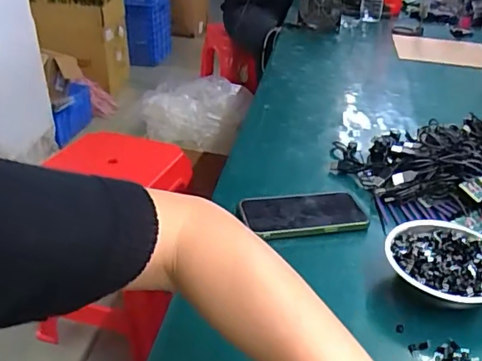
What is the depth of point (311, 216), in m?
0.596
